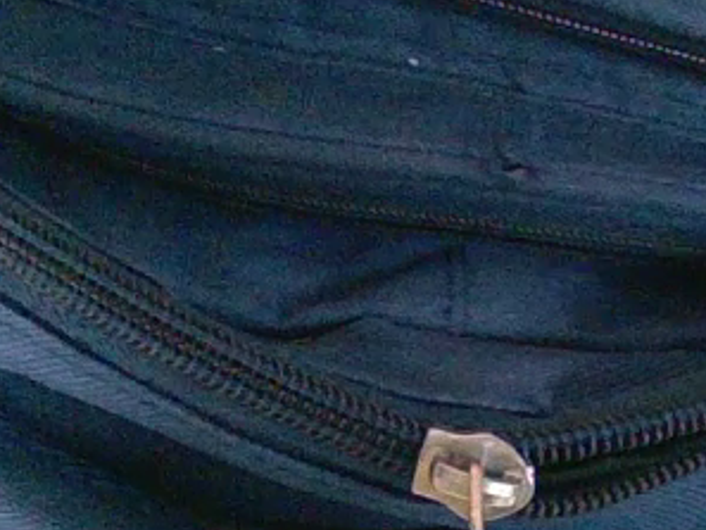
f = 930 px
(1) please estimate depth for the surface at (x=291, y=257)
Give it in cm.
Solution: The surface at (x=291, y=257) sits about 18.0 centimeters away.
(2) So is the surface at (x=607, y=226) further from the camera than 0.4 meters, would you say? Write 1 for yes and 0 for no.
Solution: 0
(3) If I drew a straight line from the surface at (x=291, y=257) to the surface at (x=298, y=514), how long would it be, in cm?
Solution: ~6.0 centimeters
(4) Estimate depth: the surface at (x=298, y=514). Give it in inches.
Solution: It's roughly 5.2 inches from the lens.
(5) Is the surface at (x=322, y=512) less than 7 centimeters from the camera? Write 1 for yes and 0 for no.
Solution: 0
